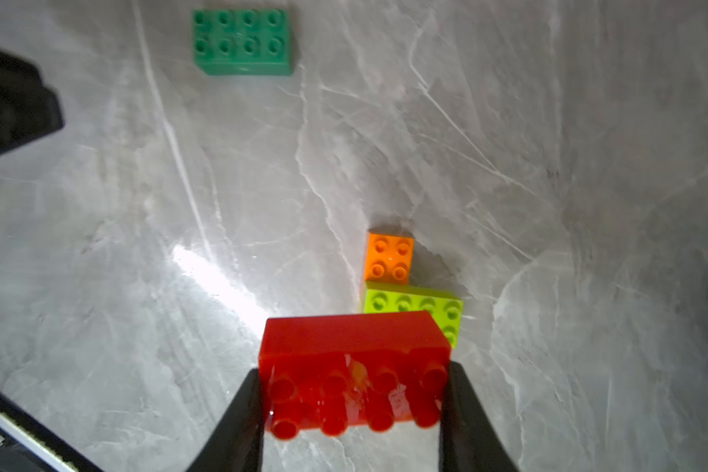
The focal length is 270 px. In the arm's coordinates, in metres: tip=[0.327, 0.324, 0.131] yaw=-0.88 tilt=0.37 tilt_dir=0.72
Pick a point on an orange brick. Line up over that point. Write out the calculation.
Orange brick: at (390, 250)
Where the gripper would land: (330, 385)
Gap right in the picture ≈ 0.041 m
Gap up in the picture ≈ 0.029 m
Picture right, in the arm's axes = (cos(yaw), sin(yaw)) = (cos(-0.88), sin(-0.88)) = (0.637, -0.771)
Picture up, in the arm's axes = (-sin(yaw), cos(yaw)) = (0.771, 0.637)
Move = gap right × picture right + gap up × picture up = 0.041 × (0.637, -0.771) + 0.029 × (0.771, 0.637) = (0.048, -0.013) m
Target = tip + move = (0.327, 0.324) + (0.048, -0.013) = (0.375, 0.311) m
Length of the move = √(0.048² + (-0.013)²) = 0.050 m
Lined up already (within 0.02 m)? 0.050 ≥ 0.02, so no
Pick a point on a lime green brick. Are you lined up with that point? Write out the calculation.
Lime green brick: at (387, 298)
Where the gripper would land: (330, 385)
Gap right in the picture ≈ 0.037 m
Gap up in the picture ≈ 0.002 m
Picture right, in the arm's axes = (cos(yaw), sin(yaw)) = (cos(-0.88), sin(-0.88)) = (0.637, -0.771)
Picture up, in the arm's axes = (-sin(yaw), cos(yaw)) = (0.771, 0.637)
Move = gap right × picture right + gap up × picture up = 0.037 × (0.637, -0.771) + 0.002 × (0.771, 0.637) = (0.025, -0.027) m
Target = tip + move = (0.327, 0.324) + (0.025, -0.027) = (0.352, 0.297) m
Length of the move = √(0.025² + (-0.027)²) = 0.037 m
Lined up (within 0.02 m)? 0.037 ≥ 0.02, so no
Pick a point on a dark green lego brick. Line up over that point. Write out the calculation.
Dark green lego brick: at (241, 41)
Where the gripper would land: (330, 385)
Gap right in the picture ≈ -0.061 m
Gap up in the picture ≈ 0.160 m
Picture right, in the arm's axes = (cos(yaw), sin(yaw)) = (cos(-0.88), sin(-0.88)) = (0.637, -0.771)
Picture up, in the arm's axes = (-sin(yaw), cos(yaw)) = (0.771, 0.637)
Move = gap right × picture right + gap up × picture up = -0.061 × (0.637, -0.771) + 0.160 × (0.771, 0.637) = (0.085, 0.149) m
Target = tip + move = (0.327, 0.324) + (0.085, 0.149) = (0.412, 0.473) m
Length of the move = √(0.085² + 0.149²) = 0.172 m
Lined up already (within 0.02 m)? 0.172 ≥ 0.02, so no
